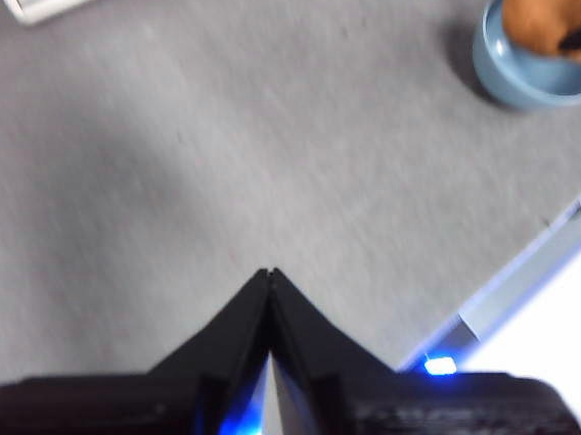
Question: After spinning the image half a turn, is the lumpy orange-tan potato on the right-hand side?
Answer: no

Question: To push the lumpy orange-tan potato off the nearer of the photo's left and right edges, which side of it do I poke, right or left?
Answer: left

Question: Would the centre of the photo get closer to the blue bowl located at column 545, row 83 if the blue bowl located at column 545, row 83 were nudged slightly leftward?
Answer: yes

